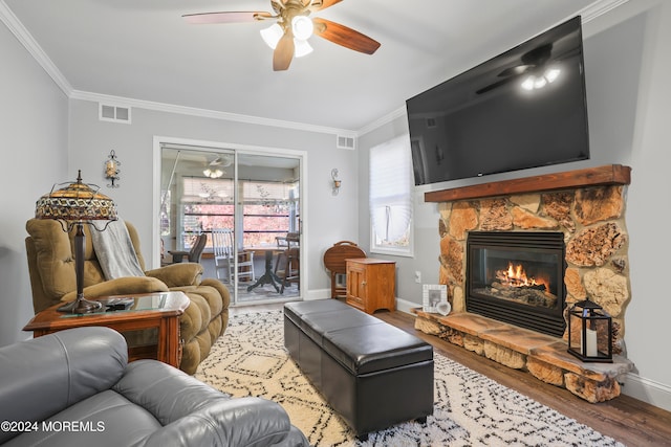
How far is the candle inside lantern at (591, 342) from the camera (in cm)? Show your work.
Endpoints: (590, 329), (591, 357)
Actual size ≈ 16.9 cm
Apparent size = √((591 − 590)² + (357 − 329)²) = 28 px
Focal length ≈ 330 px
Distance = focal length × actual size / apparent size = 330 × 16.9 / 28 = 199.2 cm
